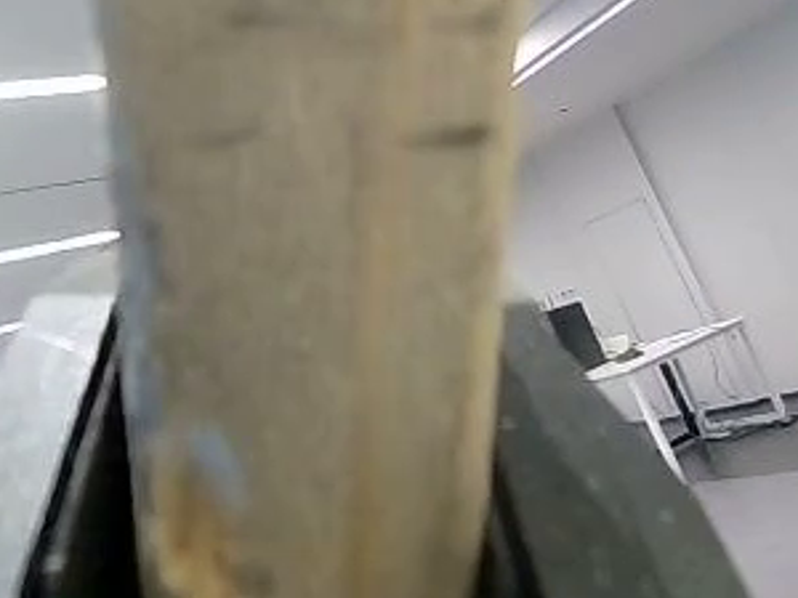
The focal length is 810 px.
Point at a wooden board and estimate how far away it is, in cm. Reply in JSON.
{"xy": [309, 6], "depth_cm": 5.5}
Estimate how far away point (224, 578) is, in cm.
6.4
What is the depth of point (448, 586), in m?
0.064
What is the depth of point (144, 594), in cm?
6.7
